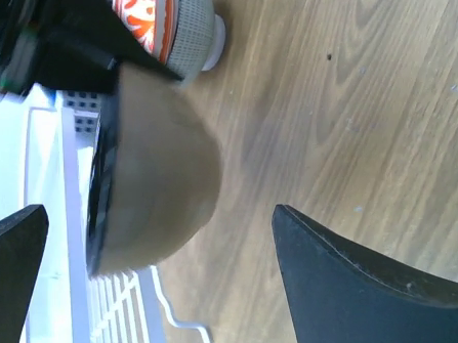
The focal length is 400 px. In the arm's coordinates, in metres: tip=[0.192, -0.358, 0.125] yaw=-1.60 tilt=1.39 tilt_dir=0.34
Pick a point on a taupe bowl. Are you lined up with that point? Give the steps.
Taupe bowl: pixel (153, 180)
Where the gripper would land if lowered vertically: (363, 230)
Gap right in the image ≈ -0.014 m
Gap up in the image ≈ 0.017 m
Image right, in the arm's axes = (cos(yaw), sin(yaw)) = (cos(-1.60), sin(-1.60)) = (-0.029, -1.000)
Image up, in the arm's axes = (-sin(yaw), cos(yaw)) = (1.000, -0.029)
Move = gap right × image right + gap up × image up = -0.014 × (-0.029, -1.000) + 0.017 × (1.000, -0.029) = (0.017, 0.014) m
Goal = tip + move = (0.192, -0.358) + (0.017, 0.014) = (0.209, -0.344) m
Length of the move = √(0.017² + 0.014²) = 0.022 m
Lined up (within 0.02 m)? 0.022 ≥ 0.02, so no
